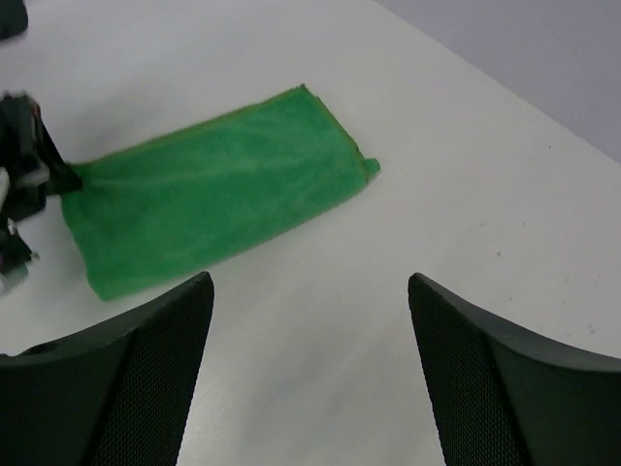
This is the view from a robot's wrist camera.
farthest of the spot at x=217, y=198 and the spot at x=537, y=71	The spot at x=537, y=71
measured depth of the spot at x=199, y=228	36.3cm
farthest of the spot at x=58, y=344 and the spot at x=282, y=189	The spot at x=282, y=189
